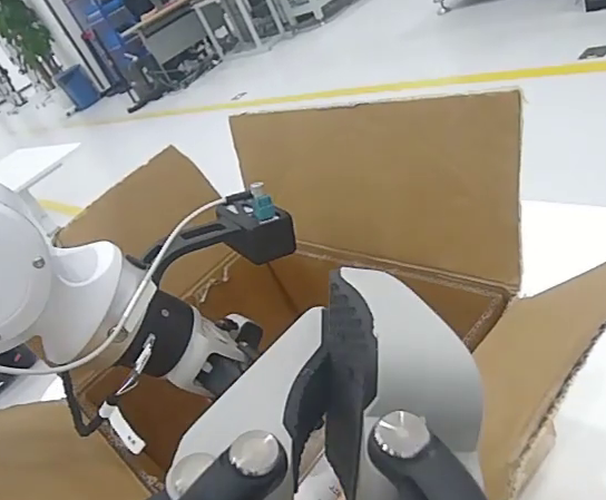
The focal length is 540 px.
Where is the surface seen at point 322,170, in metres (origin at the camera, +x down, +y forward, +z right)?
(-0.061, 0.442, 0.012)

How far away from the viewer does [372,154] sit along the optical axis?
15.64 inches

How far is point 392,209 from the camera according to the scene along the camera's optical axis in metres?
0.402

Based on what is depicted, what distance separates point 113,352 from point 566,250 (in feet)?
1.541

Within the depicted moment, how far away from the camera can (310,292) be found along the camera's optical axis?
51.6 centimetres

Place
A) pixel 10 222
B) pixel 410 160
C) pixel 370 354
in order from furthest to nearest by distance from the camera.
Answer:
1. pixel 410 160
2. pixel 10 222
3. pixel 370 354

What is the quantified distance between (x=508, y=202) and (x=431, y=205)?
0.059 metres

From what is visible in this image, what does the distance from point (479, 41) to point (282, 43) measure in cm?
234.6

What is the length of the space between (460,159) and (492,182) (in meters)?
0.026

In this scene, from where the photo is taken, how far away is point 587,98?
82.11 inches

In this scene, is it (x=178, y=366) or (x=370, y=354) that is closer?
(x=370, y=354)

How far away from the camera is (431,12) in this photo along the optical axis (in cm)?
389.0

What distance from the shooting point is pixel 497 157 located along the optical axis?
0.324 metres

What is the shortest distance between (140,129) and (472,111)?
13.873 feet

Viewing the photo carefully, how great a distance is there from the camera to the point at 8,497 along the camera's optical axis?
0.316 metres

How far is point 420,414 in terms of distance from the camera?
0.091 metres

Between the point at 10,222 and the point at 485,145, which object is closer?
the point at 10,222

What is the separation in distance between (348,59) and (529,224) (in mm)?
3458

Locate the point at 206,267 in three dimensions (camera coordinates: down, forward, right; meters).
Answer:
(0.019, 0.489, -0.090)

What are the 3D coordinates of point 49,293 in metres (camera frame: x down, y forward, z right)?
(0.025, 0.302, -0.142)

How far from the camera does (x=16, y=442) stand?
360 millimetres

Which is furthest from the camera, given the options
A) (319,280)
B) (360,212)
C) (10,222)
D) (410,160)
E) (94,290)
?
(319,280)
